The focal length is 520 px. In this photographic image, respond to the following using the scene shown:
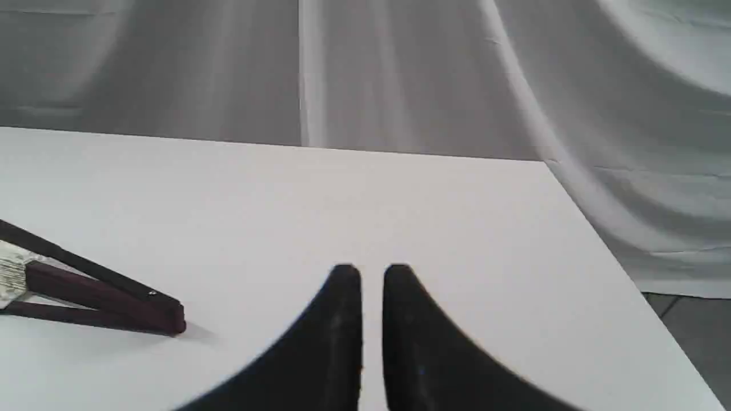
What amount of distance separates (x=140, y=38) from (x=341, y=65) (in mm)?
484

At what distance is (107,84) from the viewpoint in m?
1.30

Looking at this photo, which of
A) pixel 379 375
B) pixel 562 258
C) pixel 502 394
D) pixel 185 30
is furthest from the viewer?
pixel 185 30

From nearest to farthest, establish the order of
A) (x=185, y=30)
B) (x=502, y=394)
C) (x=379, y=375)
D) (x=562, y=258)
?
(x=502, y=394), (x=379, y=375), (x=562, y=258), (x=185, y=30)

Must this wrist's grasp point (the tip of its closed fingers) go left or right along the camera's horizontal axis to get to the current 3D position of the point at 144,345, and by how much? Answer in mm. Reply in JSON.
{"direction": "left", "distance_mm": 157}

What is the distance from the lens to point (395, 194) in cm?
58.2

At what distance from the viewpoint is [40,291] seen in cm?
39.5

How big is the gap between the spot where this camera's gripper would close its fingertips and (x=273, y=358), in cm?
4.8

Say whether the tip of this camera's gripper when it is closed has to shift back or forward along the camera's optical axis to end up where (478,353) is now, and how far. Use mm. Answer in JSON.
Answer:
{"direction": "back", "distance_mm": 43}

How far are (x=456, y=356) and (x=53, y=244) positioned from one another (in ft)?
1.46

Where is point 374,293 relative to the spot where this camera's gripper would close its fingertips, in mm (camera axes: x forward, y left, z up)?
(307, -4, -67)

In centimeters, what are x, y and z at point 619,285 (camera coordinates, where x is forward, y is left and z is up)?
(46.5, -22.2, -9.7)

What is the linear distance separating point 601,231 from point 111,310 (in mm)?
1509

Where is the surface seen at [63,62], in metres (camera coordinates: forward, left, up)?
(1.253, 0.733, 0.273)

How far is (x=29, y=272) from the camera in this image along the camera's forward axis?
39.4 cm

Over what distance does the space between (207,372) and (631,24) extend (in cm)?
133.5

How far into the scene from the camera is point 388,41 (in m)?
1.30

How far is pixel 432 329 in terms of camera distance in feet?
0.28

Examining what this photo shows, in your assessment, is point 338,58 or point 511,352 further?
point 338,58

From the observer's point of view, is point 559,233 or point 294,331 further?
point 559,233

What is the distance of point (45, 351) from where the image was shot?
0.35m

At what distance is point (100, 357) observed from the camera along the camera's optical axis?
1.159 ft

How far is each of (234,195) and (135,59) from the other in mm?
893

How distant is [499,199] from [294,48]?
84.9 centimetres

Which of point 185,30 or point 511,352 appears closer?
point 511,352

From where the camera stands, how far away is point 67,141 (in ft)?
2.12

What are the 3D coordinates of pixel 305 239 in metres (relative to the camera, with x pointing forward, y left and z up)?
(0.488, 0.060, -0.059)
